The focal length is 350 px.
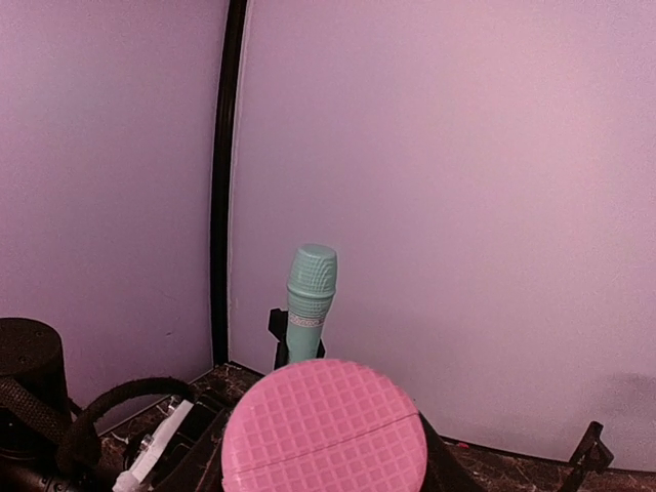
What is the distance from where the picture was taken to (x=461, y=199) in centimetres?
54.2

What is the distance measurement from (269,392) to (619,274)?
0.621 m

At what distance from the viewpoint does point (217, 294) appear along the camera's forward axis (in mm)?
810

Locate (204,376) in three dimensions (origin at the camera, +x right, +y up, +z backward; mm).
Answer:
(-262, -297, -742)

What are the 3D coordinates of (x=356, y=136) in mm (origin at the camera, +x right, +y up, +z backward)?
(68, 198, -609)

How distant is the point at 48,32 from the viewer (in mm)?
344

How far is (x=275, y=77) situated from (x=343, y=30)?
0.569ft

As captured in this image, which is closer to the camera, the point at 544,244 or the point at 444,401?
the point at 544,244

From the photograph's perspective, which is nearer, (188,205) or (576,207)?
(576,207)

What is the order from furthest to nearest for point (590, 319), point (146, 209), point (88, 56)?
point (146, 209) → point (590, 319) → point (88, 56)

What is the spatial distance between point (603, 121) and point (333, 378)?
603mm

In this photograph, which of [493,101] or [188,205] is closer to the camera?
[493,101]

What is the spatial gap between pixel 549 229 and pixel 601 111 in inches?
8.55

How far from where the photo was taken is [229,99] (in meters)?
0.708

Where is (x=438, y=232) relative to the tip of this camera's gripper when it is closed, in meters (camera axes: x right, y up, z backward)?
(0.202, 0.077, -0.477)

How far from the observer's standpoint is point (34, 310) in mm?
419

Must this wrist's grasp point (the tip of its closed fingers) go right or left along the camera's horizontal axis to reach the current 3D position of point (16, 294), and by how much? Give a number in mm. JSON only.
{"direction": "left", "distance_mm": 454}

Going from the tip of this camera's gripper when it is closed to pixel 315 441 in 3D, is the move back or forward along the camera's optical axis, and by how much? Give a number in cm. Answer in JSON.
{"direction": "back", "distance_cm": 3.0}

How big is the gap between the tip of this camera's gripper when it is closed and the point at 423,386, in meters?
0.610

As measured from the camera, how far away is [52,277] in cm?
44.7

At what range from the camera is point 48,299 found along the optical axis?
17.42 inches

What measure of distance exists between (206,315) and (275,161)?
15.69 inches

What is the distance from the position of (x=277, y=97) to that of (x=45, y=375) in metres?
0.663

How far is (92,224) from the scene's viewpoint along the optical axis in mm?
505

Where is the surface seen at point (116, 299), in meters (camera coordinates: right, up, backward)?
(-0.371, -0.097, -0.569)

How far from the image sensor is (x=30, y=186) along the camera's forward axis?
39.0cm

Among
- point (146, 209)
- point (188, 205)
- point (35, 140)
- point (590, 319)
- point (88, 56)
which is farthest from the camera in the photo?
point (188, 205)
